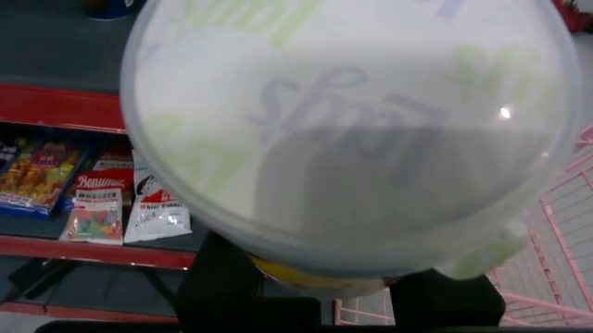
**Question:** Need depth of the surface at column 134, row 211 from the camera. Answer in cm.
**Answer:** 65.8 cm

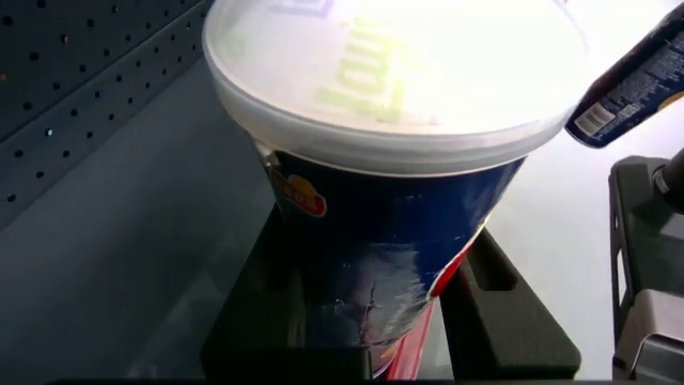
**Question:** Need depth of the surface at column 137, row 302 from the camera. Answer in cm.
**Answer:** 23.5 cm

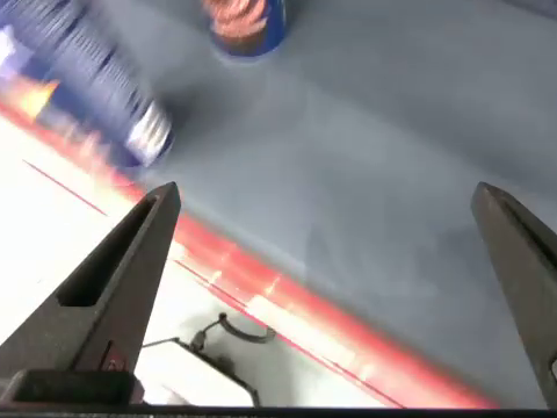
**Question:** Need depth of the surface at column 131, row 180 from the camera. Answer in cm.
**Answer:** 28.8 cm

